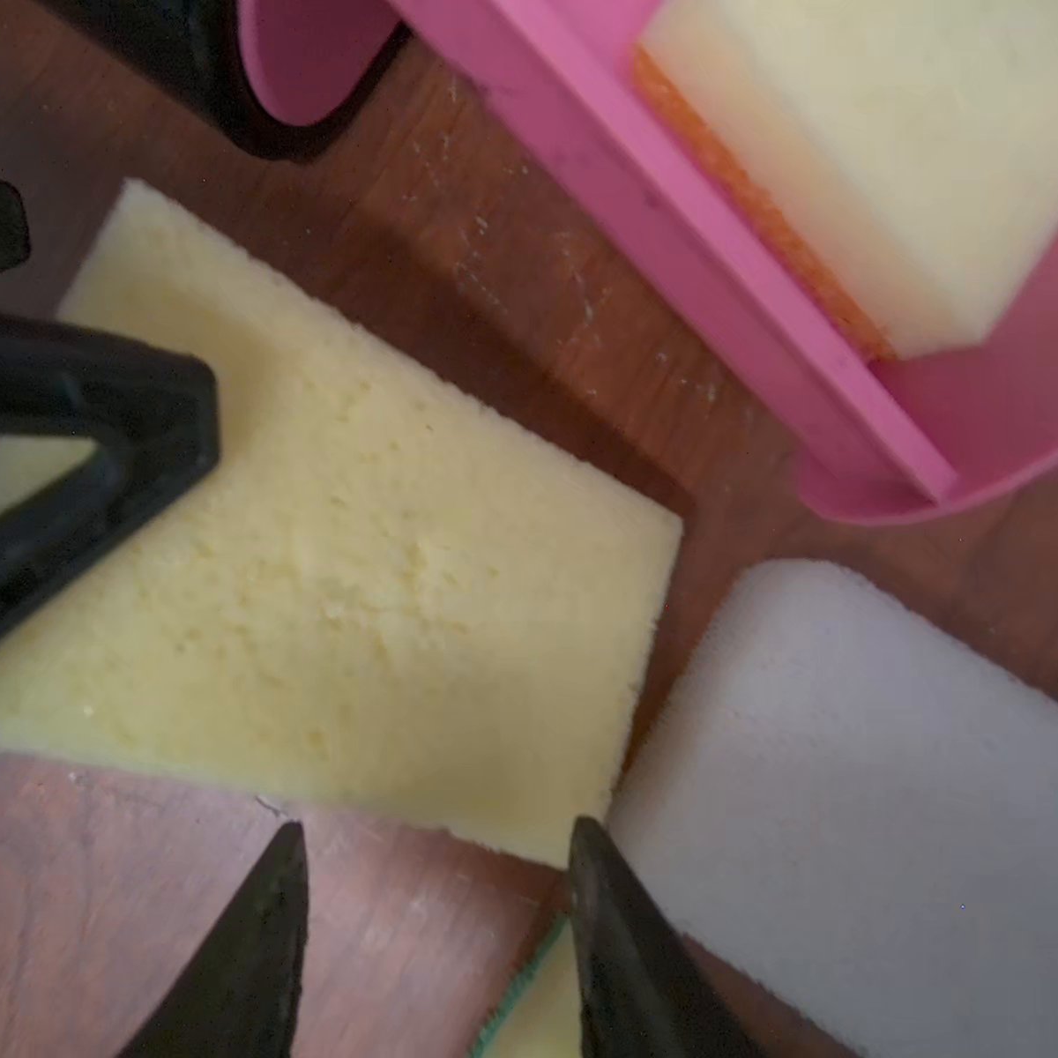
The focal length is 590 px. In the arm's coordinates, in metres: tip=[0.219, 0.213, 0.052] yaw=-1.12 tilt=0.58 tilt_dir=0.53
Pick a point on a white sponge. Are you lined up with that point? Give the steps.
White sponge: pixel (953, 805)
Where the gripper would land: (447, 841)
Gap right in the image ≈ 0.093 m
Gap up in the image ≈ 0.004 m
Image right, in the arm's axes = (cos(yaw), sin(yaw)) = (cos(-1.12), sin(-1.12)) = (0.436, -0.900)
Image up, in the arm's axes = (-sin(yaw), cos(yaw)) = (0.900, 0.436)
Move = gap right × image right + gap up × image up = 0.093 × (0.436, -0.900) + 0.004 × (0.900, 0.436) = (0.044, -0.082) m
Target = tip + move = (0.219, 0.213) + (0.044, -0.082) = (0.263, 0.131) m
Distance to move = √(0.044² + (-0.082)²) = 0.093 m
Lined up (within 0.02 m)? 0.093 ≥ 0.02, so no
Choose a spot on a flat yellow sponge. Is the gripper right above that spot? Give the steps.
Flat yellow sponge: pixel (358, 548)
Where the gripper would land: (447, 841)
Gap right in the image ≈ -0.014 m
Gap up in the image ≈ 0.046 m
Image right, in the arm's axes = (cos(yaw), sin(yaw)) = (cos(-1.12), sin(-1.12)) = (0.436, -0.900)
Image up, in the arm's axes = (-sin(yaw), cos(yaw)) = (0.900, 0.436)
Move = gap right × image right + gap up × image up = -0.014 × (0.436, -0.900) + 0.046 × (0.900, 0.436) = (0.035, 0.033) m
Target = tip + move = (0.219, 0.213) + (0.035, 0.033) = (0.254, 0.246) m
Distance to move = √(0.035² + 0.033²) = 0.048 m
Lined up (within 0.02 m)? 0.048 ≥ 0.02, so no
